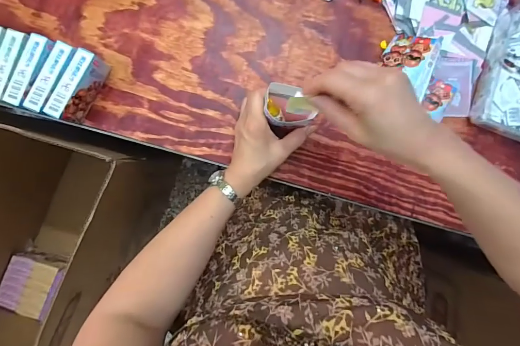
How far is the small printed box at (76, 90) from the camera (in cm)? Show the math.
Edge pixels: (93, 53), (56, 118)
Actual span ≈ 10.1 cm
Span in pixels = sqrt((93 - 56)^2 + (118 - 53)^2) = 75 px
Focal length ≈ 330 px
Distance = focal length * actual span / span in pixels = 330 * 10.1 / 75 = 44.4 cm
